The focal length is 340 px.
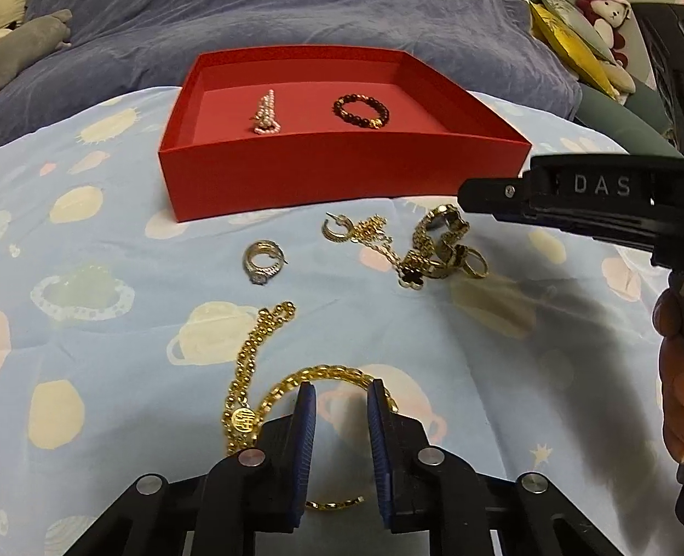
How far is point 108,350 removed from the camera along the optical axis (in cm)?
12.6

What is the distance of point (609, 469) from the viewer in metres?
0.11

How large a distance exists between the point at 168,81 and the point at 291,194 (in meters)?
0.71

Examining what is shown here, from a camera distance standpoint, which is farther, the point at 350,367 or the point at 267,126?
the point at 267,126

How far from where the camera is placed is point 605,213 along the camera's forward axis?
0.08m

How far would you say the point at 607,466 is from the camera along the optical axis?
0.373 ft

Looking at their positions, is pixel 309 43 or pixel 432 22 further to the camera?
pixel 432 22

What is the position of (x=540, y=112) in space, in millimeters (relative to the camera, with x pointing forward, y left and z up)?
(453, -331, 288)

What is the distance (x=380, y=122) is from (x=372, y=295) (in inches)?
7.51

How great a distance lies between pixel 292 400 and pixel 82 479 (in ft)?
0.32

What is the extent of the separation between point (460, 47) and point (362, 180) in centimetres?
89.9

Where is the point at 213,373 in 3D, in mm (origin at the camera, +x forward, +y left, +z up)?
(129, 53, -38)

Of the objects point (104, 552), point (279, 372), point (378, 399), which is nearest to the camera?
point (104, 552)

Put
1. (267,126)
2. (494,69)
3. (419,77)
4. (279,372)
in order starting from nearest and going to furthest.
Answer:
(279,372)
(267,126)
(419,77)
(494,69)

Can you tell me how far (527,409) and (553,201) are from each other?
0.316 feet

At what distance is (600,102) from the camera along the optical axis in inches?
34.23

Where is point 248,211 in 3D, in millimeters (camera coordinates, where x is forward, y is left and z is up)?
(195, 55, 40)

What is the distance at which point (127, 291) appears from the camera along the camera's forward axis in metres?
0.15

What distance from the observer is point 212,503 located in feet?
0.19

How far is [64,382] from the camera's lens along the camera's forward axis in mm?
112

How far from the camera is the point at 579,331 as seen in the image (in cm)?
16.8

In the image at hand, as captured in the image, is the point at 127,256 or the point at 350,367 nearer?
the point at 350,367

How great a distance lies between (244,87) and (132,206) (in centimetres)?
22.1
